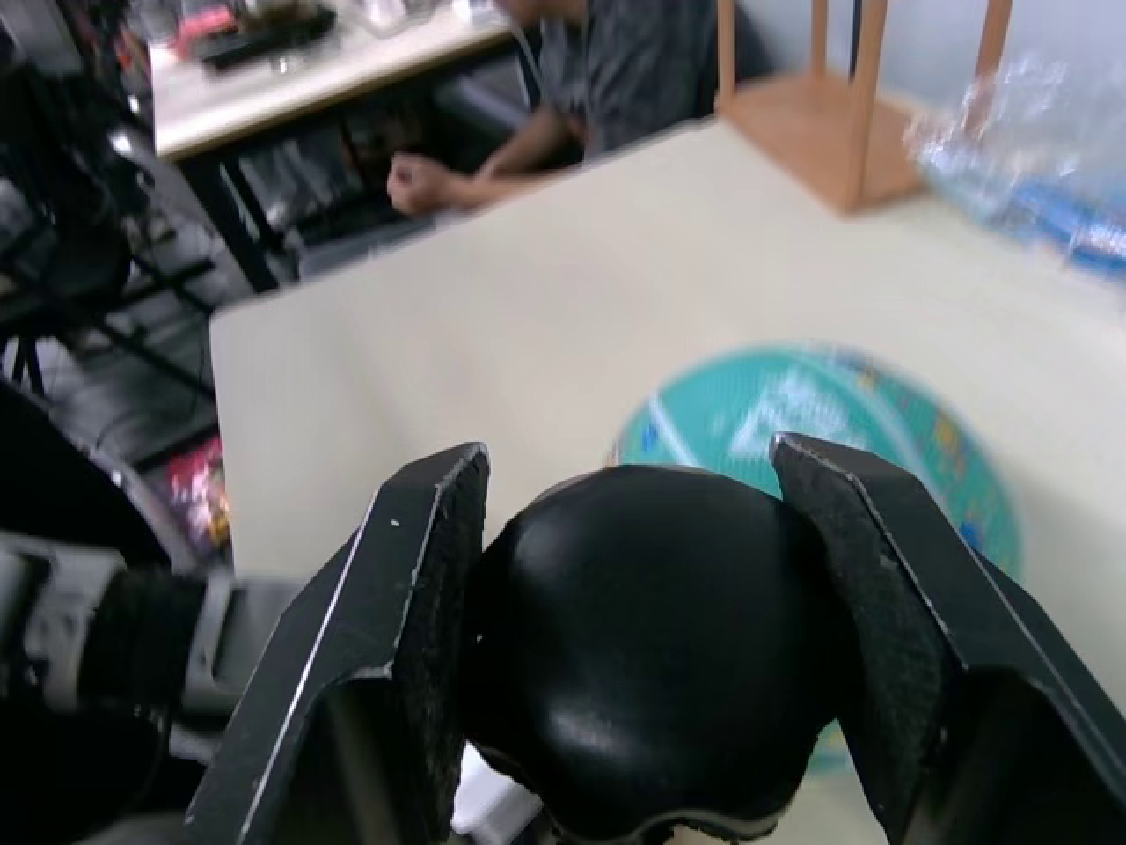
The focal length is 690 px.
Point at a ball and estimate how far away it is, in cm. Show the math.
Position in the image: (716, 414)
Endpoints: (663, 388), (1003, 484)
Size in the image = √((1003 − 663)² + (484 − 388)²) = 353 px
Real size ≈ 13.8 cm
Distance from the camera = focal length × real size / size in the image = 690 × 13.8 / 353 = 27.0 cm
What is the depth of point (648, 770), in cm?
6.5
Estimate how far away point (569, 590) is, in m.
0.07
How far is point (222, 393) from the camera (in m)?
0.67
